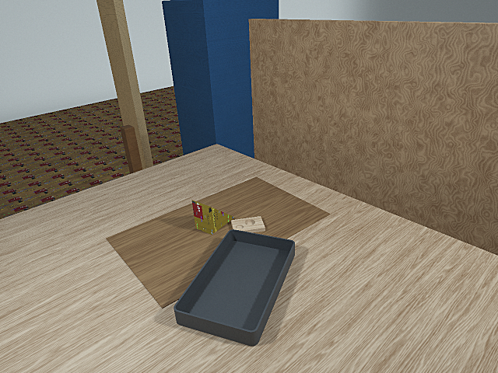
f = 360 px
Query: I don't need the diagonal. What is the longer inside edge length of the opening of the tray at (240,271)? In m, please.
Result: 0.233
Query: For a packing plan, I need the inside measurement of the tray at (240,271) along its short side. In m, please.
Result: 0.139
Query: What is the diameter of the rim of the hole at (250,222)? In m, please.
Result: 0.025
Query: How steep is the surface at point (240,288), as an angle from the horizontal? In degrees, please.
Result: 0
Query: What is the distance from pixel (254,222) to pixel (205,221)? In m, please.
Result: 0.116
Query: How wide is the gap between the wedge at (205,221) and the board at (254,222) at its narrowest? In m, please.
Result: 0.009
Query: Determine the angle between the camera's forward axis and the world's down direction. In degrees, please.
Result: 62
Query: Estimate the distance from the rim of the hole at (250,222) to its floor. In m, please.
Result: 0.007
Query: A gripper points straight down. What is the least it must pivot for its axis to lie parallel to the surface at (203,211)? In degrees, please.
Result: 0
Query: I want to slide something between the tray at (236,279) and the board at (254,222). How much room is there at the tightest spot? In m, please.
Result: 0.021
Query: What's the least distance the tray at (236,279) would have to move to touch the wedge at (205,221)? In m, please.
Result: 0.052
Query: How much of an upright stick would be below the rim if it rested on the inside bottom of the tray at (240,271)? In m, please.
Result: 0.028
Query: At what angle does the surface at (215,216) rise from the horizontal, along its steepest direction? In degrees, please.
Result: 90
